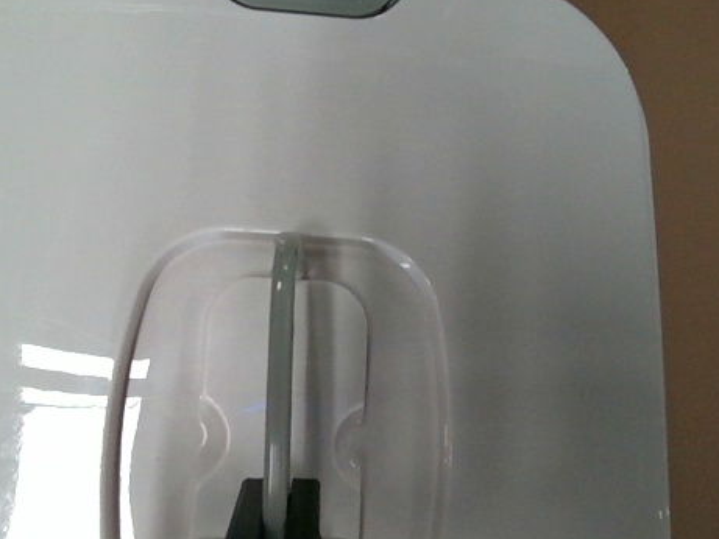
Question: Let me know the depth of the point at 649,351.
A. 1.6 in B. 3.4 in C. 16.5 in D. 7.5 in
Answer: D

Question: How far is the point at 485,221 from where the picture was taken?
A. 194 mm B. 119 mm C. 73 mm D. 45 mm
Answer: A

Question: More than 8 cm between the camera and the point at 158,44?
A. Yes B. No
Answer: A

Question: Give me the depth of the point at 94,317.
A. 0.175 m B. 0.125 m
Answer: A

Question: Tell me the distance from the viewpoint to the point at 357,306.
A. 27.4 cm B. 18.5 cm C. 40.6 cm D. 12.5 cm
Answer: B

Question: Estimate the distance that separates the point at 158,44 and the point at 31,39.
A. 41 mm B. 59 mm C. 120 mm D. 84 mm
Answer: A

